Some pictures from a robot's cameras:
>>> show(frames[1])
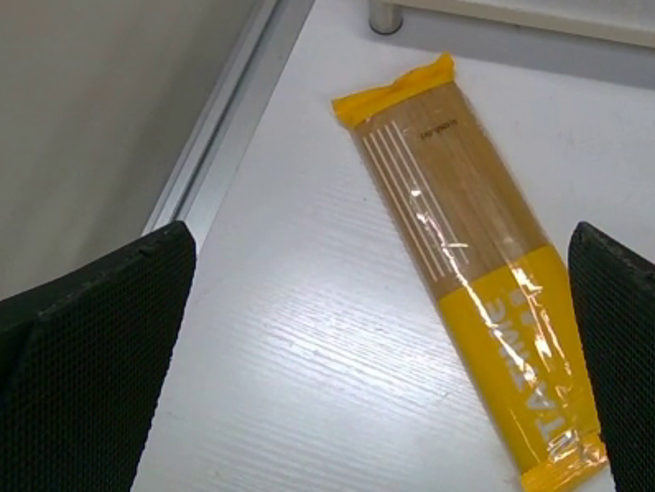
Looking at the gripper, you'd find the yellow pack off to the right in this shot.
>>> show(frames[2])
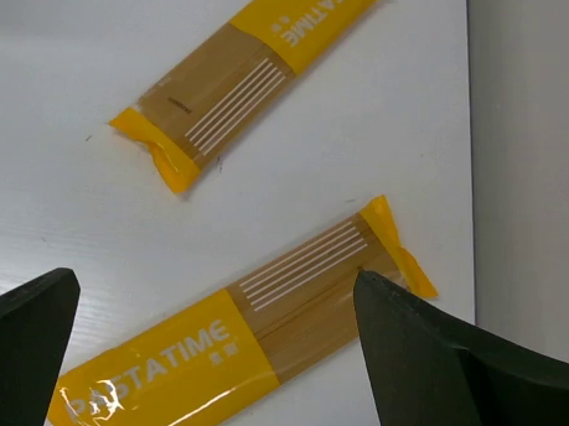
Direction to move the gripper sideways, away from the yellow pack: right.
